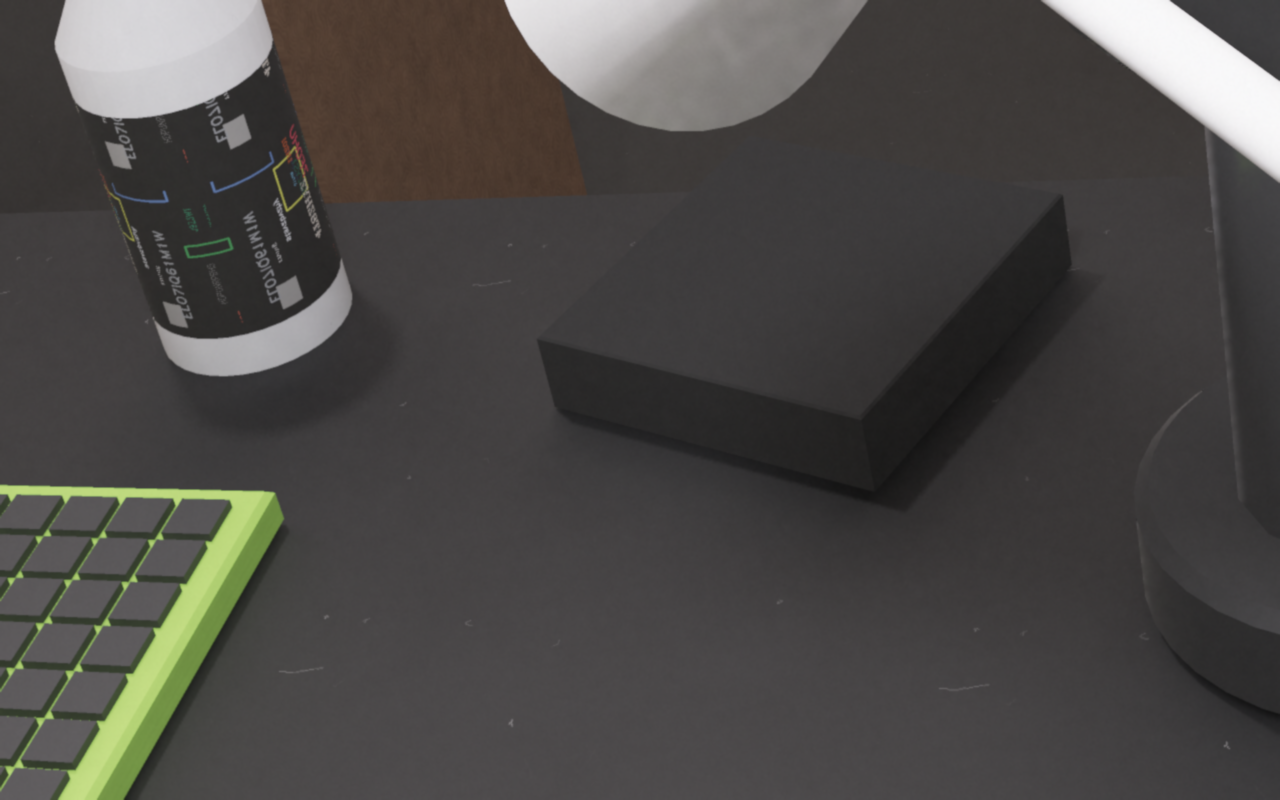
Query: What distance separates the point at x=286, y=538 from the camera?
Result: It's roughly 83.3 centimeters from the lens.
Query: What's the distance from my viewpoint to the point at x=56, y=685?
Result: The depth is 77.1 centimeters.
Query: Report the depth value at the point at x=914, y=238.
Result: Roughly 84.6 centimeters from the viewpoint.
Query: Of the point at x=297, y=224 and the point at x=869, y=778, is the latter farther from the camera? Return a boolean.
Result: False
Query: Out of the point at x=584, y=677 and the point at x=565, y=198, which is closer in?
Result: The point at x=584, y=677 is closest.
Query: Distance from the point at x=565, y=198 to the point at x=297, y=224?
Result: approx 10.8 centimeters
